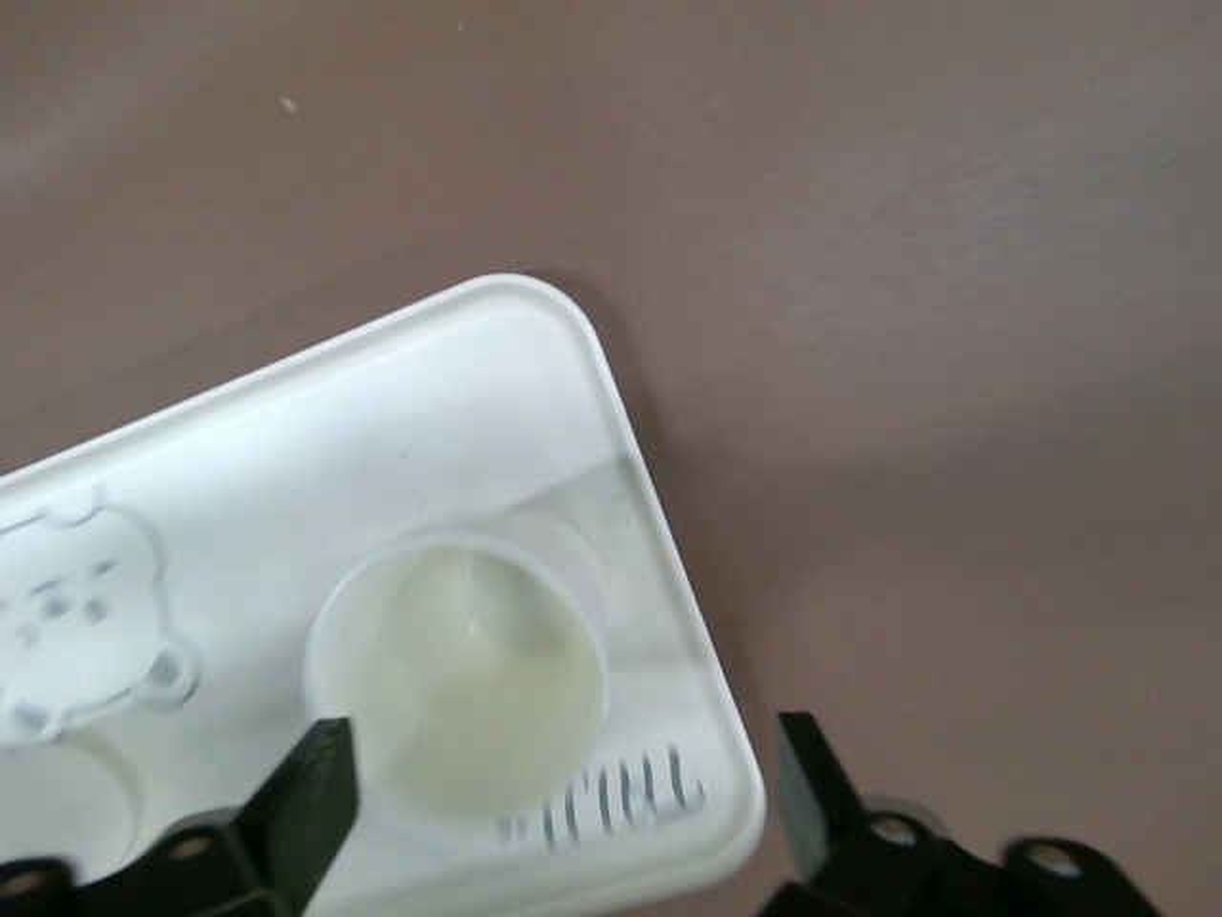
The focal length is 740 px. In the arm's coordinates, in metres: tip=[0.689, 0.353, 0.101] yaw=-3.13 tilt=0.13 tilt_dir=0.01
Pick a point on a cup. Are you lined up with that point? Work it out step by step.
Cup: at (457, 681)
Spot straight below the gripper: (617, 603)
Offset right in the image ≈ -0.055 m
Offset up in the image ≈ -0.025 m
Image right, in the arm's axes = (cos(yaw), sin(yaw)) = (cos(-3.13), sin(-3.13)) = (-1.000, -0.012)
Image up, in the arm's axes = (-sin(yaw), cos(yaw)) = (0.012, -1.000)
Move = offset right × image right + offset up × image up = -0.055 × (-1.000, -0.012) + (-0.025) × (0.012, -1.000) = (0.055, 0.026) m
New position = tip + move = (0.689, 0.353) + (0.055, 0.026) = (0.744, 0.379) m
Length of the move = √(0.055² + 0.026²) = 0.061 m
Lined up (within 0.02 m)? 0.061 ≥ 0.02, so no
